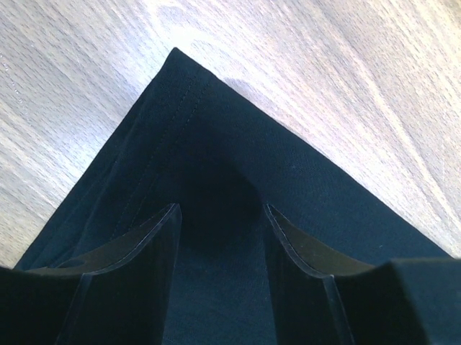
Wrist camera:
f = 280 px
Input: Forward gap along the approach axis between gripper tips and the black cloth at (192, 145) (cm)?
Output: roughly 2.7cm
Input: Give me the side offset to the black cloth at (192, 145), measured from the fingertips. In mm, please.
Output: 15mm left
